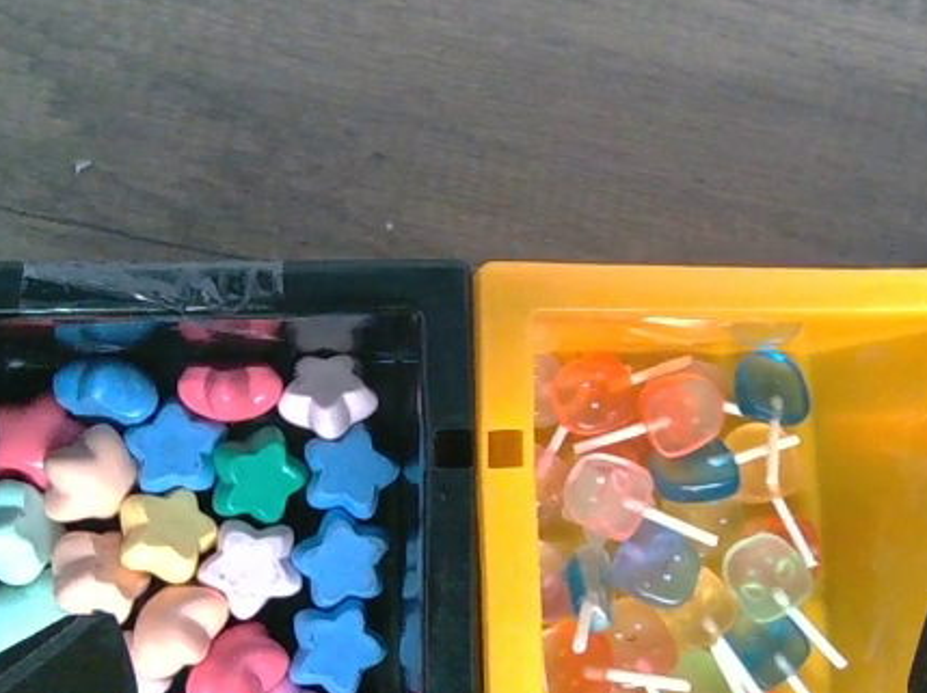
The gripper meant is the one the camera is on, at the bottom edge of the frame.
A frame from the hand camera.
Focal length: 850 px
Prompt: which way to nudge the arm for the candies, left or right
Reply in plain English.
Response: From what I can see, left.

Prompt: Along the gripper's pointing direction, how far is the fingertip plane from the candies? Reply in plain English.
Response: 9.3 cm from the fingertips.

